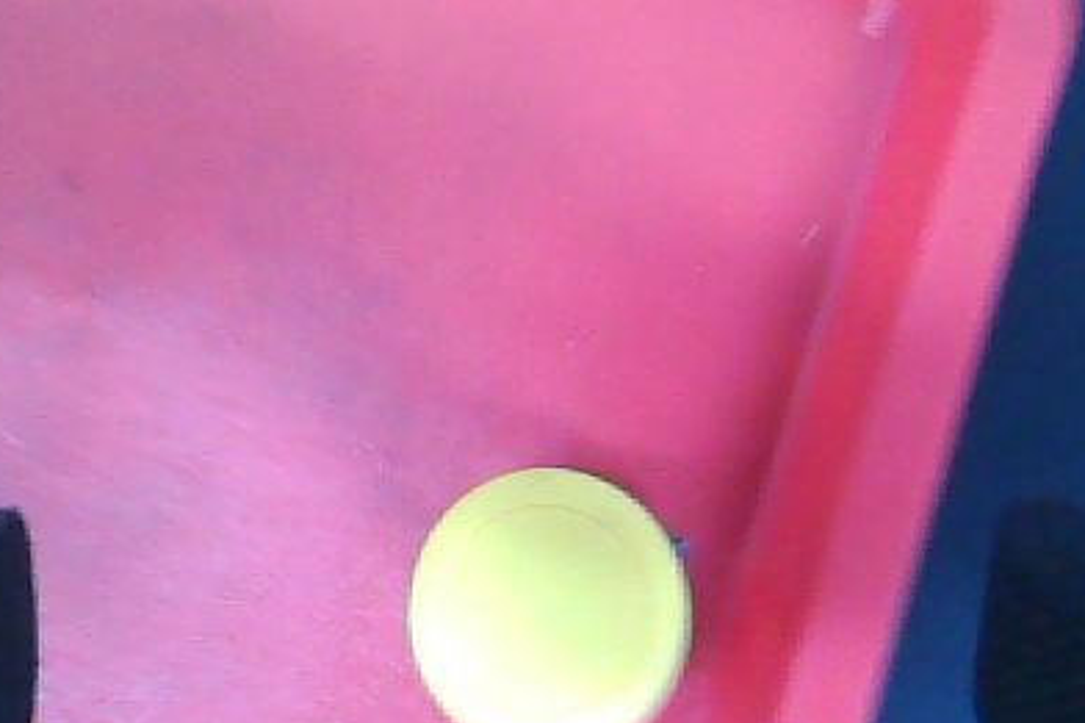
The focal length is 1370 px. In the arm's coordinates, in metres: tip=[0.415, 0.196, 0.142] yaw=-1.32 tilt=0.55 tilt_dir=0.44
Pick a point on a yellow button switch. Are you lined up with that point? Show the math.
Yellow button switch: at (552, 596)
Spot straight below the gripper: (558, 569)
Gap right in the image ≈ -0.001 m
Gap up in the image ≈ -0.004 m
Image right, in the arm's axes = (cos(yaw), sin(yaw)) = (cos(-1.32), sin(-1.32)) = (0.248, -0.969)
Image up, in the arm's axes = (-sin(yaw), cos(yaw)) = (0.969, 0.248)
Move = gap right × image right + gap up × image up = -0.001 × (0.248, -0.969) + (-0.004) × (0.969, 0.248) = (-0.004, 0.000) m
Goal = tip + move = (0.415, 0.196) + (-0.004, 0.000) = (0.411, 0.196) m
Length of the move = √((-0.004)² + 0.000²) = 0.004 m
Lined up (within 0.02 m)? 0.004 < 0.02, so yes
